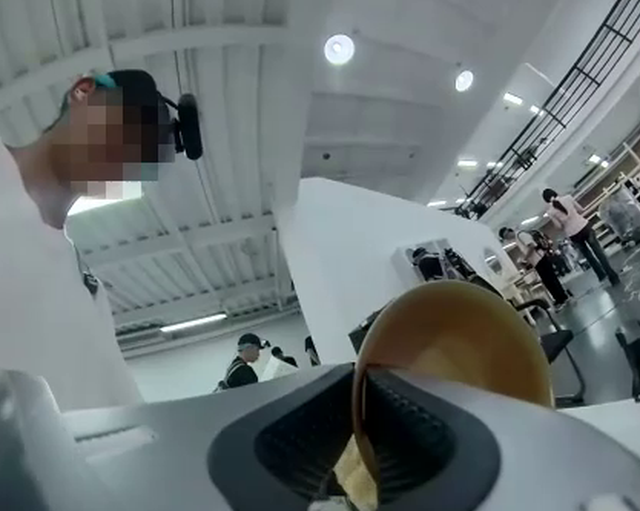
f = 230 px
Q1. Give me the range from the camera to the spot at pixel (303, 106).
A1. Around 1.50 m

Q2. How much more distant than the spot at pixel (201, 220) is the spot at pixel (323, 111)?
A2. Around 2.18 m

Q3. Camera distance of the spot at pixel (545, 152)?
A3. Around 3.44 m

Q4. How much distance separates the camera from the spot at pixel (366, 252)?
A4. Around 3.13 m

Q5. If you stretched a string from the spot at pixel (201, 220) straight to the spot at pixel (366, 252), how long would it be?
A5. Around 2.07 m

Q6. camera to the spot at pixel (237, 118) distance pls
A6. Around 1.66 m

